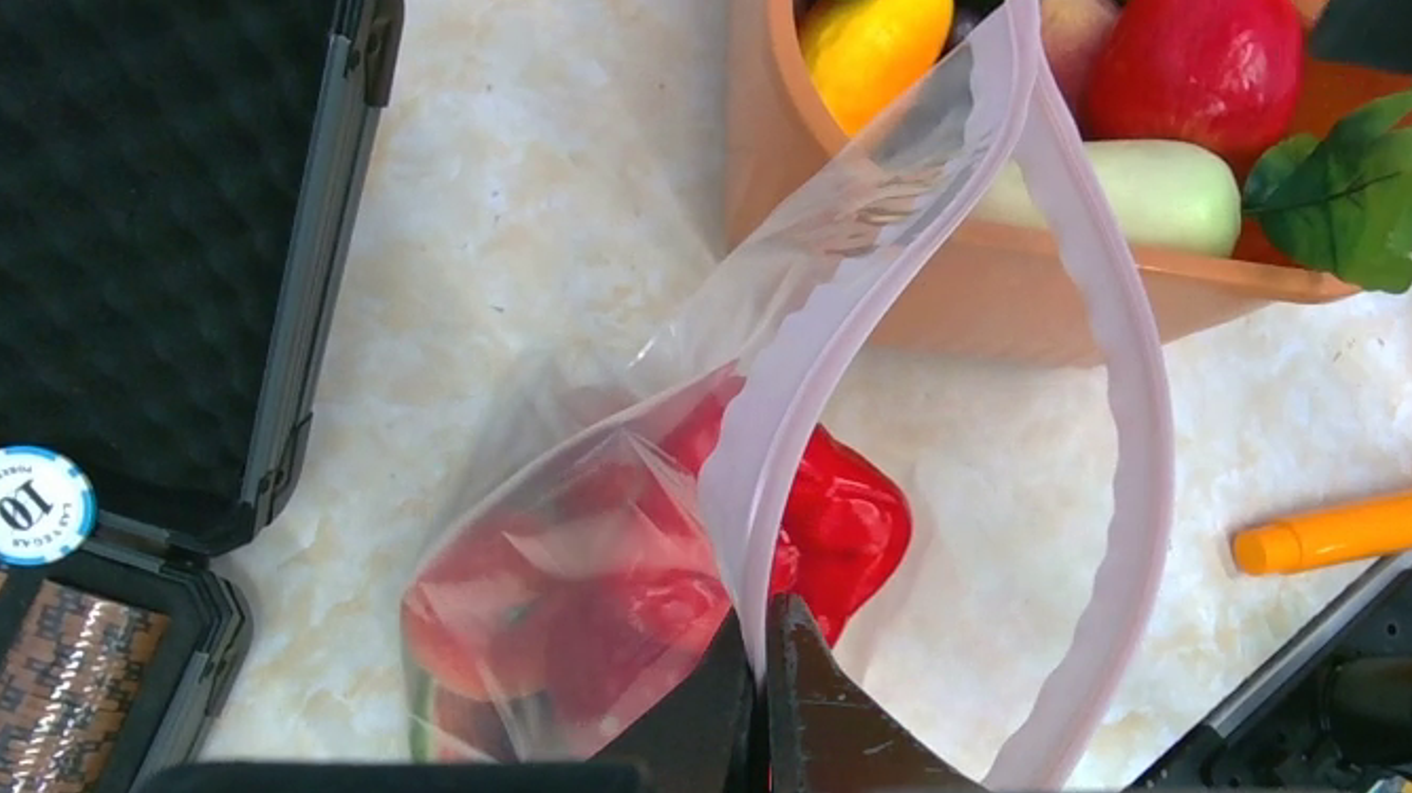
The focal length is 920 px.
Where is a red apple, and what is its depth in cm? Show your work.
Location: (1199, 64)
Endpoints: (1105, 46), (1299, 88)
Span in the image = √((1299 − 1105)² + (88 − 46)²) = 198 px
Real span ≈ 7.4 cm
Depth = focal length × real span / span in the image = 920 × 7.4 / 198 = 34.4 cm
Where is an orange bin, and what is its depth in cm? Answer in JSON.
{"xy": [988, 305], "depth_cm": 38.9}
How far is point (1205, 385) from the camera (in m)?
0.519
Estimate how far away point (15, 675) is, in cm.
28.8
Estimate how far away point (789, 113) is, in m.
0.287
